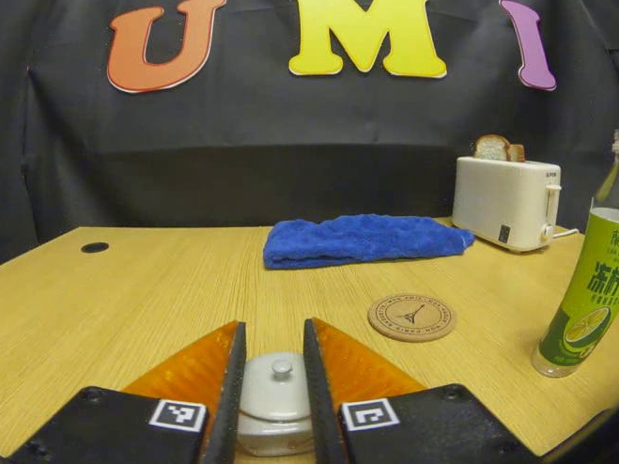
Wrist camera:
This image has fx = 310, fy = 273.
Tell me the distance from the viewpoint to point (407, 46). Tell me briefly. 19.4 inches or so.
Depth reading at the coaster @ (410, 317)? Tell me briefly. Looks like 10.7 inches.
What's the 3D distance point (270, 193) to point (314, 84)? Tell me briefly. Around 10.4 inches.
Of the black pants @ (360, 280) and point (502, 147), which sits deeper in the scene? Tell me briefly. I can't see the black pants here.
